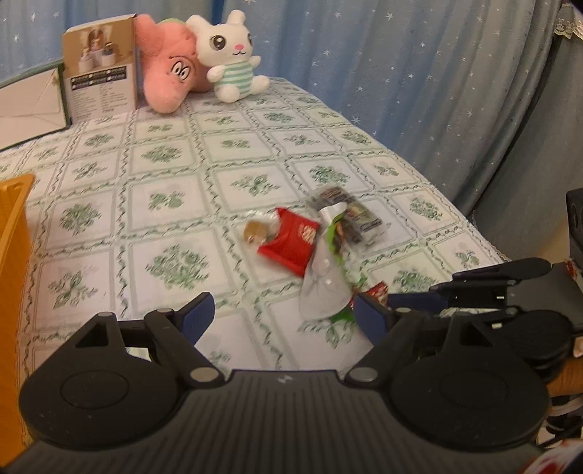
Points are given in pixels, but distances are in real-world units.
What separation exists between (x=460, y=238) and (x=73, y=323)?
16.63 inches

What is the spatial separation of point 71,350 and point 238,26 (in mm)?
537

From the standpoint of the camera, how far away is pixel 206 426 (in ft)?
0.141

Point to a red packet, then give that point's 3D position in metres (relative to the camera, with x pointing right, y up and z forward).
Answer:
[291,239], at (0.006, -0.007, 0.235)

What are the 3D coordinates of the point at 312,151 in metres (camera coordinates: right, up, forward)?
(0.040, 0.113, 0.376)

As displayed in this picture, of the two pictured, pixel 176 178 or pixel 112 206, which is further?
pixel 176 178

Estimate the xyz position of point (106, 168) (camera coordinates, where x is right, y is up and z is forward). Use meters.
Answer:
(-0.224, 0.078, 0.284)

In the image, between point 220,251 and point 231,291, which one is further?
point 220,251

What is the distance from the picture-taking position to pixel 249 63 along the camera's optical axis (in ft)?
1.472

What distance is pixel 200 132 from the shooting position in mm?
369

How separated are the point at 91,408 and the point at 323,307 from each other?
0.563 feet

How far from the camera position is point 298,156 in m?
0.361

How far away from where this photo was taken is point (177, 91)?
1.290 ft

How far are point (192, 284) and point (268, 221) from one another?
3.41 inches

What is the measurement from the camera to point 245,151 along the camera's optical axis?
347 millimetres

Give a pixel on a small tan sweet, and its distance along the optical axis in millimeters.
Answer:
[254, 232], 243 millimeters

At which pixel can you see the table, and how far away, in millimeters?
(225,153), 338 millimeters

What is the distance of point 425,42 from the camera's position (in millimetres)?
650

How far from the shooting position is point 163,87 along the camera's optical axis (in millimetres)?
378

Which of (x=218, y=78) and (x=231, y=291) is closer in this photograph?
(x=231, y=291)

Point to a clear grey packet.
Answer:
(349, 210)
